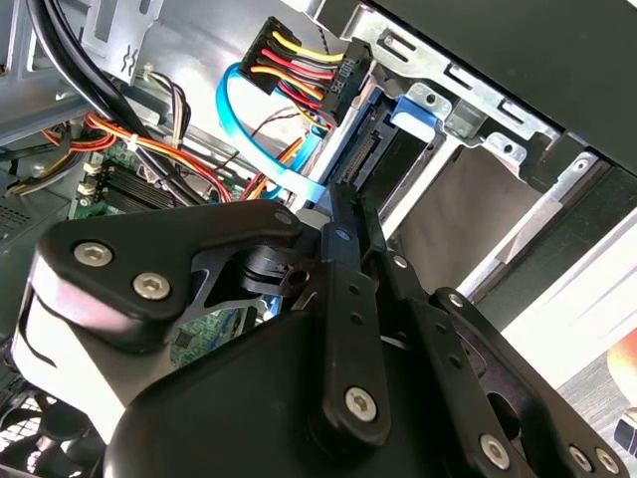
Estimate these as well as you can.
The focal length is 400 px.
How far off is the spot at pixel (117, 353) from whoever took this picture in centimetres? Just the number. 6.9
How far off is the spot at pixel (600, 158) from whoever took this picture in centimetres? Just the number. 13.7
How far off is the spot at pixel (300, 245) from whoever took this picture in centimetres? Just the number. 11.6
How far off is the spot at pixel (563, 73) from whoever took this picture in centimetres? Just the number. 12.0
How far off is the spot at pixel (262, 382) from whoever took this picture in centimetres? Just the number. 6.8
How far off is the spot at pixel (360, 400) from whoever took this picture in centimetres? Just the number. 6.5
Report the depth value at the spot at pixel (482, 310). Give it in centimetres. Just the number. 16.7
